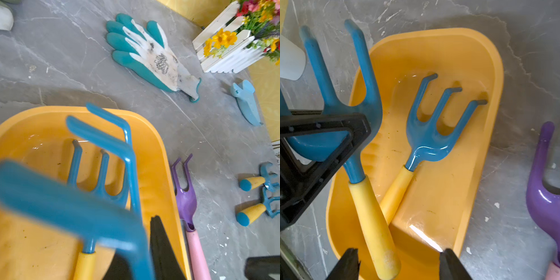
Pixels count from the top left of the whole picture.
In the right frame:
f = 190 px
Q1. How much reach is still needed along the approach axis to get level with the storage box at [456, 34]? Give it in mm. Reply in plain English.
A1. Measured along the approach axis, the fingertips are short of the storage box at [456, 34] by 129 mm.

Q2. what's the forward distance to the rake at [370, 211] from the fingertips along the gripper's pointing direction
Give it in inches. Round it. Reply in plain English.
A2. The along-axis distance from the fingertips to the rake at [370, 211] works out to 2 in.

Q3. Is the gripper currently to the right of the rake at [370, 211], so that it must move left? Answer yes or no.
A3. yes

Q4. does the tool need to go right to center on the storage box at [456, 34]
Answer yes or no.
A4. yes

